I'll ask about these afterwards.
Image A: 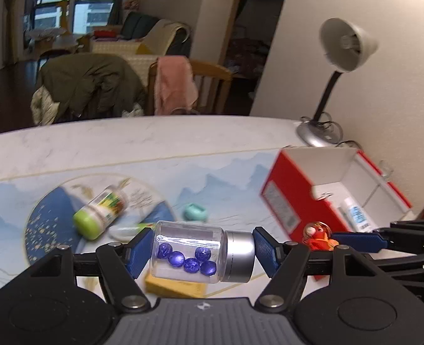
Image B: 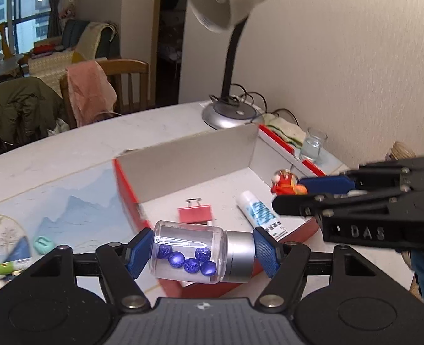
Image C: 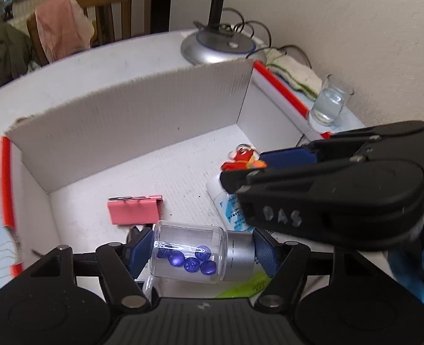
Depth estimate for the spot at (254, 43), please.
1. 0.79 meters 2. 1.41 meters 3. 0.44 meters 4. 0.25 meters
3
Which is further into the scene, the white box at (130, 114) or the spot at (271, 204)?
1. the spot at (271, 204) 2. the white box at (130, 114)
2
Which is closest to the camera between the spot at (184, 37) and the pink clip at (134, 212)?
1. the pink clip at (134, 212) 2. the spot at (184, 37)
1
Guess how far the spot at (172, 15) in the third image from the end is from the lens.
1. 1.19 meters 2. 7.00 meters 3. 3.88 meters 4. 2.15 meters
4
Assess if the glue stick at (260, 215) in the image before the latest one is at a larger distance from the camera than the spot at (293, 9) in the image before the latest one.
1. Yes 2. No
2
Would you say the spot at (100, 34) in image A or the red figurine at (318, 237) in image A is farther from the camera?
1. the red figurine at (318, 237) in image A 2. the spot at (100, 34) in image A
2
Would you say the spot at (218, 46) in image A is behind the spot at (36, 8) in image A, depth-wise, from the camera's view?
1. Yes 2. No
2
